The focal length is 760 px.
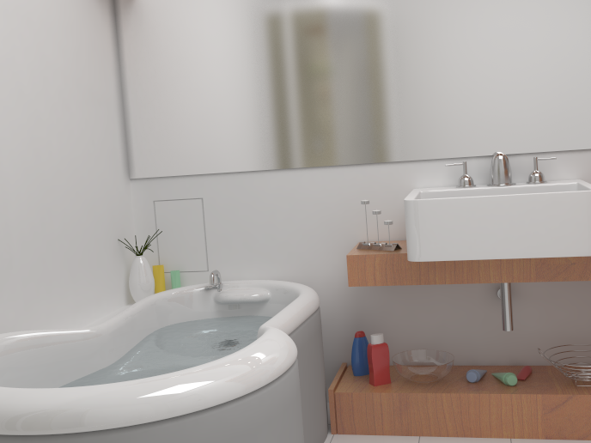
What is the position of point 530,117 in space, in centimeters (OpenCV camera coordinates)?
(94, -42, 306)

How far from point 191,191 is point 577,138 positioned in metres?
1.64

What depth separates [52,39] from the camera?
9.38 ft

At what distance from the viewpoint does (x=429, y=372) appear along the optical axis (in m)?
2.96

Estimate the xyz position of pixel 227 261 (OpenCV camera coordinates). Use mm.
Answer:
(-307, 179, 3418)

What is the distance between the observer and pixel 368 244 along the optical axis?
120 inches

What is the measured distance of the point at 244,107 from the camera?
3.31 meters

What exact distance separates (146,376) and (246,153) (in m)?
1.21

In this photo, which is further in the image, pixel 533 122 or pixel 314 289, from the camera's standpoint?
pixel 314 289

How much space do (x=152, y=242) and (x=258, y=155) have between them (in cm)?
65

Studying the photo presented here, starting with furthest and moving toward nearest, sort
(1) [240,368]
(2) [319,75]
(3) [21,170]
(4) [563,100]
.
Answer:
(2) [319,75]
(4) [563,100]
(3) [21,170]
(1) [240,368]

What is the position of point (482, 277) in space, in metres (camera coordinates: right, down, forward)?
(0.69, 0.21, 2.83)

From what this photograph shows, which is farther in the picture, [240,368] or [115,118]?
[115,118]

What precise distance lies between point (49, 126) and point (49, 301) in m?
0.65

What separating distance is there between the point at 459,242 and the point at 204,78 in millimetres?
1376

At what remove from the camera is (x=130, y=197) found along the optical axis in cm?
346

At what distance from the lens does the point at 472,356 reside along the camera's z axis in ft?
10.6

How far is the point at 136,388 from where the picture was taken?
1658mm

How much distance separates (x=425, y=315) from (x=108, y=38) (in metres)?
1.83

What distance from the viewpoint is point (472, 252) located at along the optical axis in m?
2.64

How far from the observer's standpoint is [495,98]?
3077 millimetres

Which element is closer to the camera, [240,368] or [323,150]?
[240,368]

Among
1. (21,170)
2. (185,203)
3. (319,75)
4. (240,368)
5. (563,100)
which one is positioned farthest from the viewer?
(185,203)
